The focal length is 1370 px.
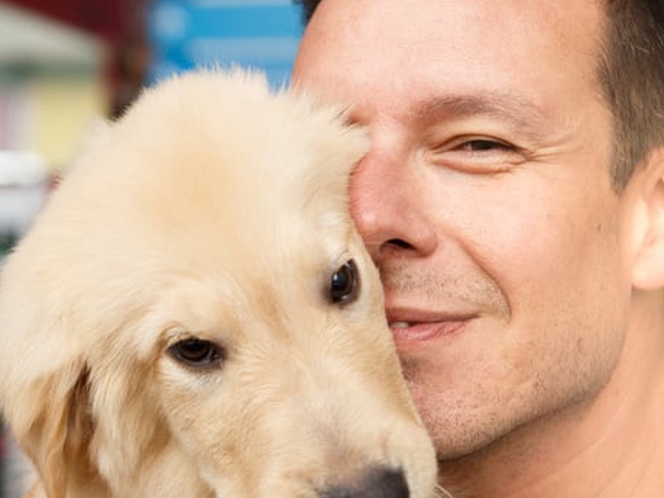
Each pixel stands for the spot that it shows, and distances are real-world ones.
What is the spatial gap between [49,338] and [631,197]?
76 cm

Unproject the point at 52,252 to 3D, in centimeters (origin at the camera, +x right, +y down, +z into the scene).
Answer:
(-33, 0, 163)

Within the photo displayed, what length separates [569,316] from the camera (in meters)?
1.66

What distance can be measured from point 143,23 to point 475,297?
8.34 metres

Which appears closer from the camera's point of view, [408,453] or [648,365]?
[408,453]

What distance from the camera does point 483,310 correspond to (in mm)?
1635

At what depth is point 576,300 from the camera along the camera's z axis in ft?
5.46

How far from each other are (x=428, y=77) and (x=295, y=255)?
0.27m

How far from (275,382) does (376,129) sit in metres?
0.35

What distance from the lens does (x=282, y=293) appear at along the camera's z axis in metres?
1.57

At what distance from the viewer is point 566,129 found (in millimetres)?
1663

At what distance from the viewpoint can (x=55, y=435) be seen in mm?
1607

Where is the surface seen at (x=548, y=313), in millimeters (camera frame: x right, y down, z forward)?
(256, 77, 1642)

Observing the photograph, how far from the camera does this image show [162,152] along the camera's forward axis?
64.2 inches

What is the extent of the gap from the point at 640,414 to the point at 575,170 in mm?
342

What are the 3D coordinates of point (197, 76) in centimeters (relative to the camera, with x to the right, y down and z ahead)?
(-18, -23, 182)

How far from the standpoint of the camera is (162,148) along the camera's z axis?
1.64 metres

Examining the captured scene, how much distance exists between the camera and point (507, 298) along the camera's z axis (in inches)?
64.2

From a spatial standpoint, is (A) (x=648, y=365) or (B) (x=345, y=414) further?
(A) (x=648, y=365)

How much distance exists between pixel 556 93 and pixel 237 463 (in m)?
0.58
